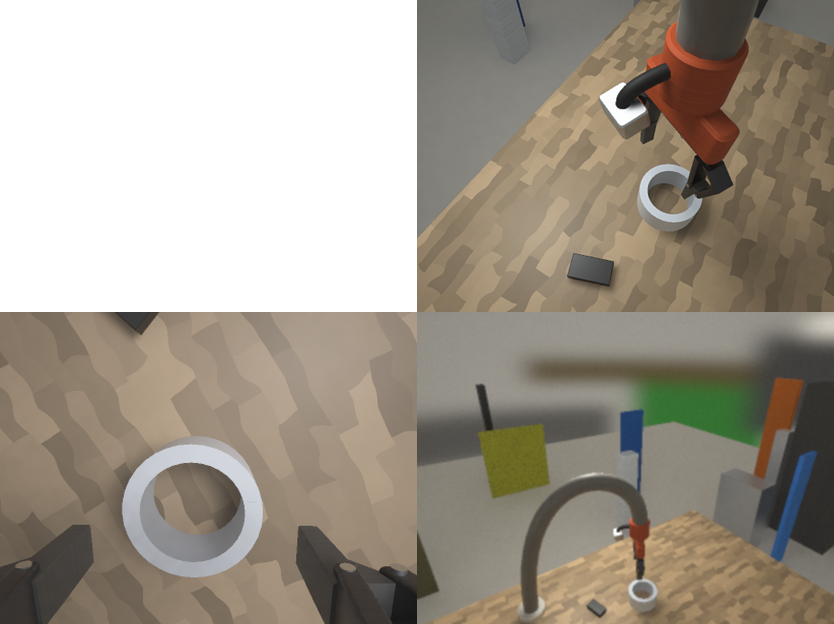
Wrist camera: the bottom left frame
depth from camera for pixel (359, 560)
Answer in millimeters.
It's 283 millimeters away.
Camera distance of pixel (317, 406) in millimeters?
About 255 millimeters.
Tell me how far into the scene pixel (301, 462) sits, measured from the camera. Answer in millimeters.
I'd estimate 265 millimeters.
